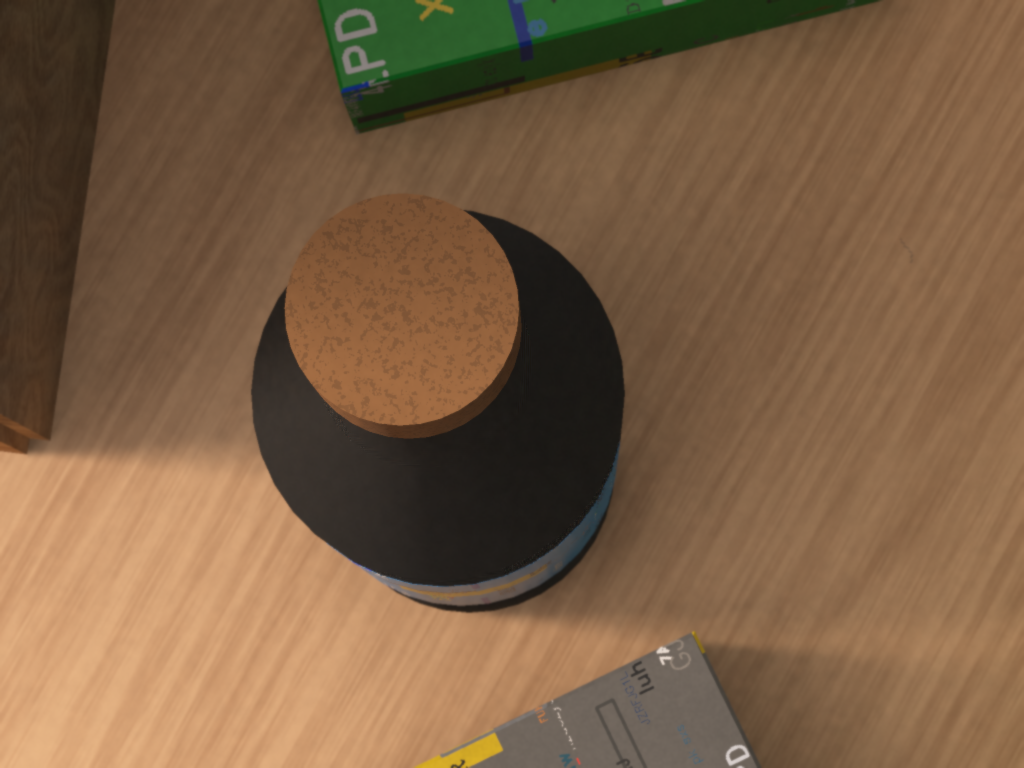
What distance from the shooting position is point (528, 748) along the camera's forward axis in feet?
1.698

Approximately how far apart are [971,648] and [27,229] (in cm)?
20.9

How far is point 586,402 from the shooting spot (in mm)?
440

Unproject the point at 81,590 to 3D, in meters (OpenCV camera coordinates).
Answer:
(-0.089, 0.043, 0.594)

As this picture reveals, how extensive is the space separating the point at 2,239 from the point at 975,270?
203 mm

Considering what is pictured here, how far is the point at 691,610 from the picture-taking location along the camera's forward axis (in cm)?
59.0

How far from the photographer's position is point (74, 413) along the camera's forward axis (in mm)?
598

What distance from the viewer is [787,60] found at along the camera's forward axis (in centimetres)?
60.3

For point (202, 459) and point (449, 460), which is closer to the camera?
point (449, 460)

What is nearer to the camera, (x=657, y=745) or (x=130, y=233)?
(x=657, y=745)

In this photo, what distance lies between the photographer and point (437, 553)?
445mm

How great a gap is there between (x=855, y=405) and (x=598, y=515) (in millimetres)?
93

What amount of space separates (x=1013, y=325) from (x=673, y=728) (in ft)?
0.432

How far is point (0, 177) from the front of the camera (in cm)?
52.1

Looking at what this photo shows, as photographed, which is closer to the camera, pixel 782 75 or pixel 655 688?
pixel 655 688

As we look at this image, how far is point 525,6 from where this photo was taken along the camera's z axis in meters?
0.563

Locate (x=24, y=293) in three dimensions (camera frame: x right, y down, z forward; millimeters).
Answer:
(-95, -18, 554)
